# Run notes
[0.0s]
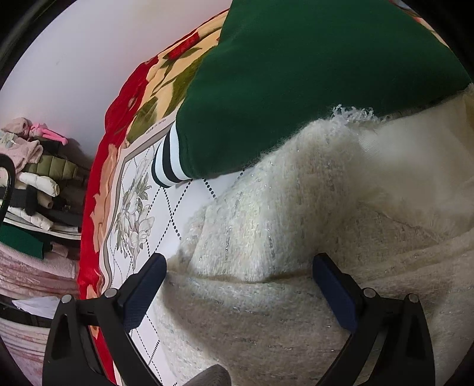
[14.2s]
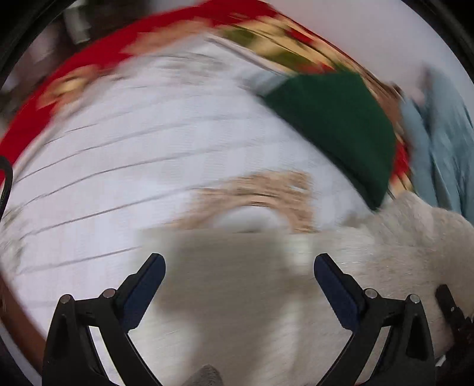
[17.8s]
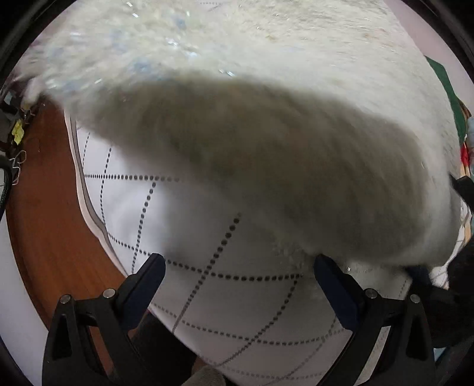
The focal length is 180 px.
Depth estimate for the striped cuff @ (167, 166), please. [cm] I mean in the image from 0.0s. Approximately 16.3 centimetres
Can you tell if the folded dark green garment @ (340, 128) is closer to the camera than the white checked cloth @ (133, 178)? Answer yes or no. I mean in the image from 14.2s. No
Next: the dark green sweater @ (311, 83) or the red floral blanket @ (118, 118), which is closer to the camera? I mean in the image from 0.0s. The dark green sweater
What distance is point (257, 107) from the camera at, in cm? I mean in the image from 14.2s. Approximately 27.8 centimetres
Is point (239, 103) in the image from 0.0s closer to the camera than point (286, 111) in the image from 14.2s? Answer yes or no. Yes
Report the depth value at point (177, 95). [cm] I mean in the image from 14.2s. Approximately 24.7 centimetres
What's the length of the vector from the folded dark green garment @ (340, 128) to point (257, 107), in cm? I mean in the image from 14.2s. Approximately 14.9 centimetres
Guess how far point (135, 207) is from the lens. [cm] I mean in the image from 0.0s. Approximately 23.8 centimetres
